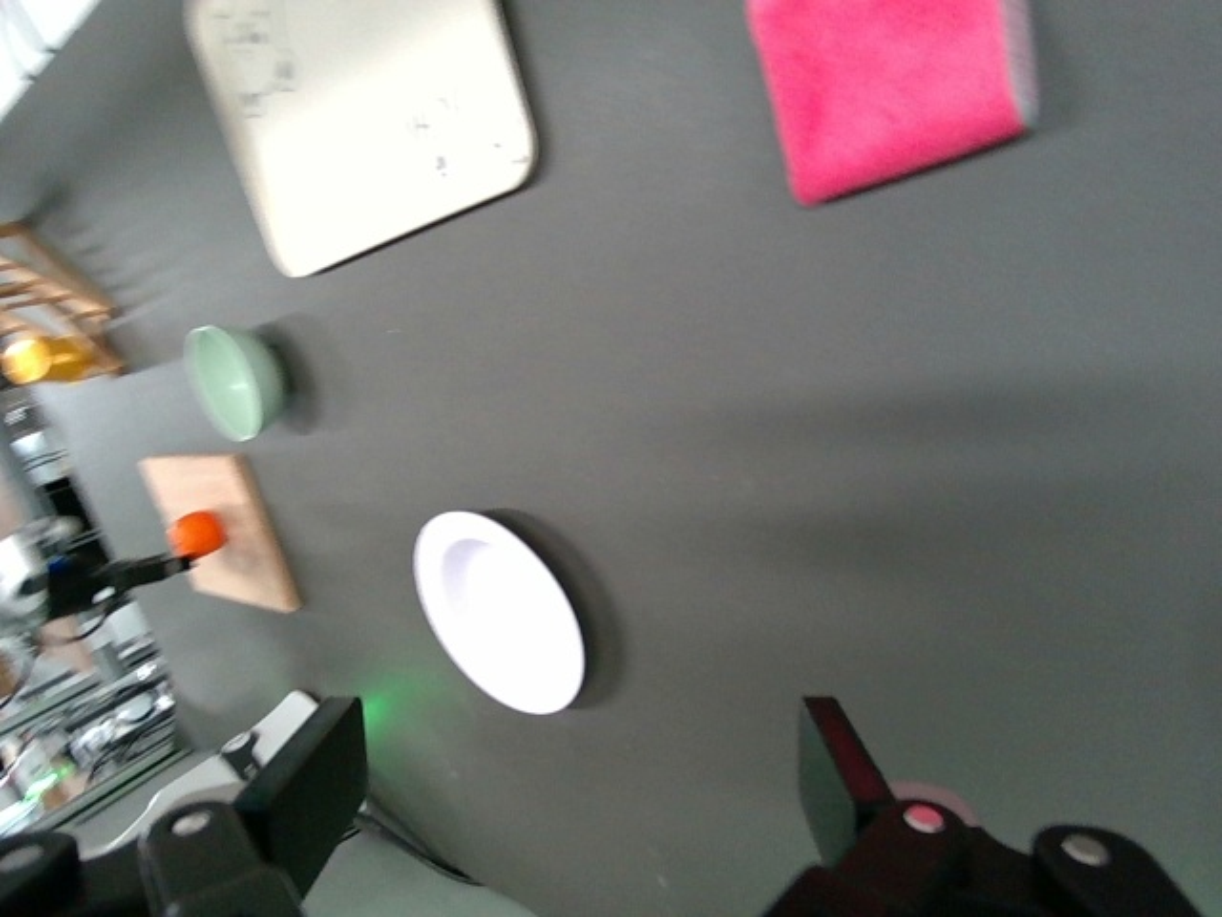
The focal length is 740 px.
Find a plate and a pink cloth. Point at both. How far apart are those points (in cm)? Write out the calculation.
Plate: at (499, 610), depth ~ 75.2 cm
Pink cloth: at (888, 88), depth ~ 36.4 cm
Difference in the image plane ~ 42.2 cm
Depth difference = 75.2 - 36.4 = 38.8 cm
Distance = sqrt(difference in the image plane**2 + depth difference**2) = sqrt(42.2**2 + 38.8**2) = 57.3 cm
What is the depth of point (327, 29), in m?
0.610
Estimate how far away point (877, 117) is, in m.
0.372
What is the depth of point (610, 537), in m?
0.631
